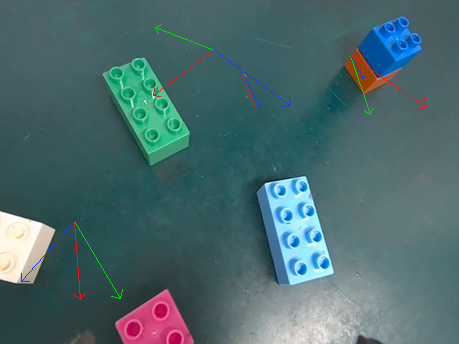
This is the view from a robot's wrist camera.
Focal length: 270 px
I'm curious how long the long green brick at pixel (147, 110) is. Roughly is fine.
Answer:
0.07 metres.
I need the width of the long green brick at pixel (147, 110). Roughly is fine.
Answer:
0.03 metres.
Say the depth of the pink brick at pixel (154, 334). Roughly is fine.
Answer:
0.15 metres.
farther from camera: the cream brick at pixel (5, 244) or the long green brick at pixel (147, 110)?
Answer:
The long green brick.
